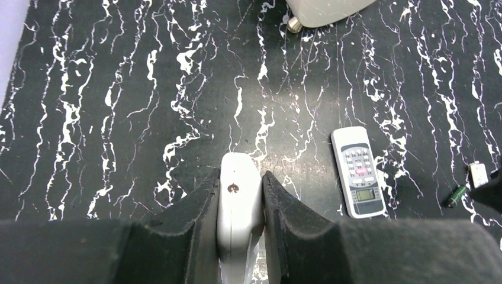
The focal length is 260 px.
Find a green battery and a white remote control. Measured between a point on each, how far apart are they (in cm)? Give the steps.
Green battery: at (454, 199), depth ≈ 38.9 cm
White remote control: at (364, 202), depth ≈ 36.5 cm
Offset in the image plane ≈ 15.1 cm
Depth offset = 38.9 − 36.5 = 2.4 cm
Total distance = √(offset in the image plane² + depth offset²) = √(15.1² + 2.4²) = 15.3 cm
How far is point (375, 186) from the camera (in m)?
0.372
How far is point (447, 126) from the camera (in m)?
0.420
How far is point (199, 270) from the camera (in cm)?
7.2
